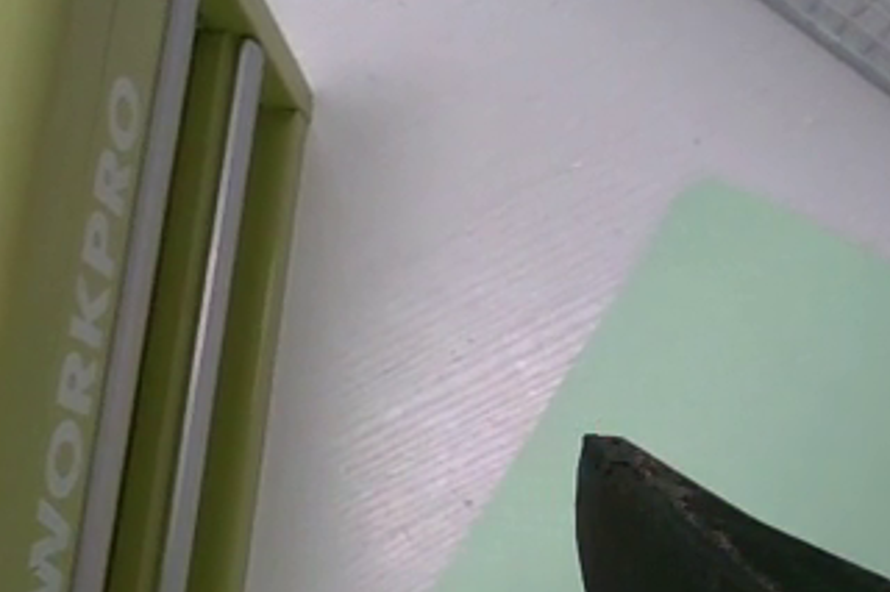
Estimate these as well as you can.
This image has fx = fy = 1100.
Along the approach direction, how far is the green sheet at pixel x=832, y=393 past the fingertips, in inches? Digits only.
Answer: 5.3
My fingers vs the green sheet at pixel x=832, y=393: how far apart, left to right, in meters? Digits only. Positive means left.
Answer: -0.179
